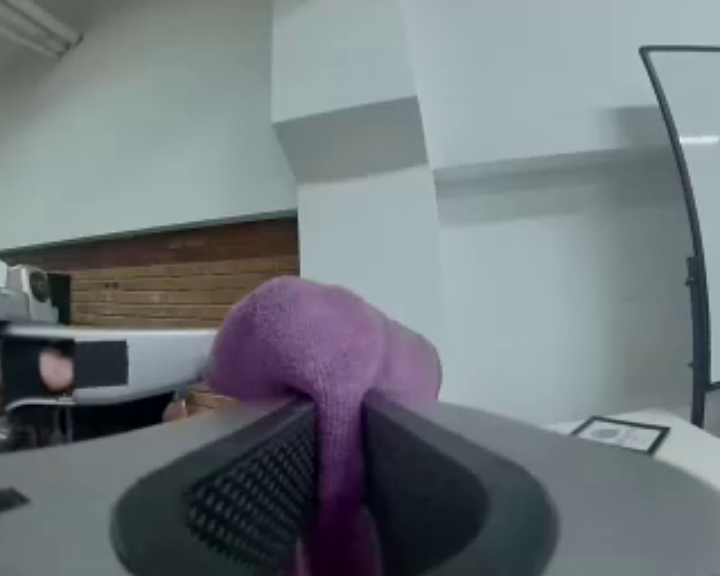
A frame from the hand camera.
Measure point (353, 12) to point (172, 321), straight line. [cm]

132.7cm.

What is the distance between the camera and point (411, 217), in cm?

89.5cm.

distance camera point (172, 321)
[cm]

132.3cm.

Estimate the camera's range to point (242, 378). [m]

0.112m.

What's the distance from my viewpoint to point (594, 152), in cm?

80.8cm.

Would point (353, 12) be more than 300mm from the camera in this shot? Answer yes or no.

Yes.

